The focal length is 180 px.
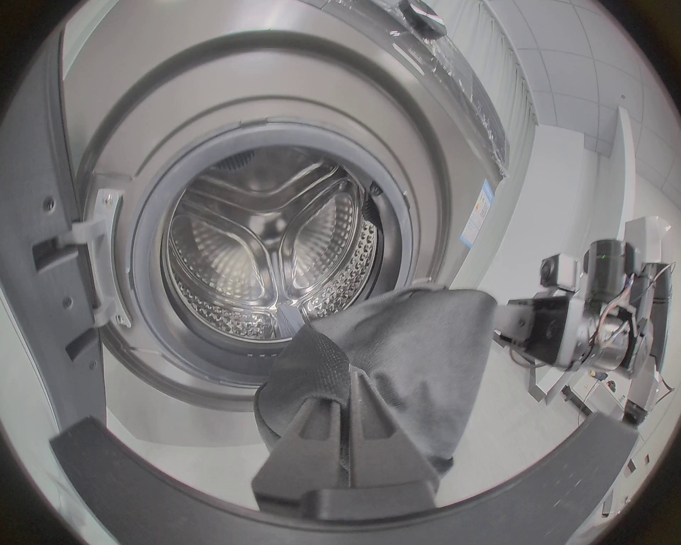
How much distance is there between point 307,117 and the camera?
0.386 ft

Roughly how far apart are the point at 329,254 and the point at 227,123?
1.462 feet

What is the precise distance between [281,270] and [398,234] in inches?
13.95

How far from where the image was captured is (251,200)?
37.4 cm

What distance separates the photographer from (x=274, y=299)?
51.8 centimetres

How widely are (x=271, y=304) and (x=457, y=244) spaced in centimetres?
48.9

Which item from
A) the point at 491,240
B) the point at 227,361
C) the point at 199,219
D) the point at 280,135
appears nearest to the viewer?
the point at 280,135

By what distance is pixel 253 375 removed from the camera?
23.0 cm

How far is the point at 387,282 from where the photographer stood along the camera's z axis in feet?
0.91

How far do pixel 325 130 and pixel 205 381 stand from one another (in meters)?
0.31

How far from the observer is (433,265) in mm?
276

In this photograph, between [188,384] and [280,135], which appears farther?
[188,384]

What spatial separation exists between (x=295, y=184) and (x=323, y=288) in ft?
0.96

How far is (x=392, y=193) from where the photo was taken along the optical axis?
180 millimetres

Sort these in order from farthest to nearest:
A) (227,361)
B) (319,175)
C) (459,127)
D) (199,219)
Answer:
(319,175) → (199,219) → (227,361) → (459,127)

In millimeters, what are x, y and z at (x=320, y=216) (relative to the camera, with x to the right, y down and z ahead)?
(-55, -147, 475)

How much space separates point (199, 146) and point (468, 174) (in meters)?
0.31

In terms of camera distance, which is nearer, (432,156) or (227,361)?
(432,156)

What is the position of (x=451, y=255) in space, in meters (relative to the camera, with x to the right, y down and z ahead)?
(0.186, -0.027, 0.280)

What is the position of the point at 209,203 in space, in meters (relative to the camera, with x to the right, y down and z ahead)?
(-0.289, -0.150, 0.338)

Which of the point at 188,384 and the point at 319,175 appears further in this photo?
the point at 319,175

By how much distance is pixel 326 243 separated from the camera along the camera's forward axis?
528 millimetres

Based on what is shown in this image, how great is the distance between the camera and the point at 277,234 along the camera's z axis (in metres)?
0.43
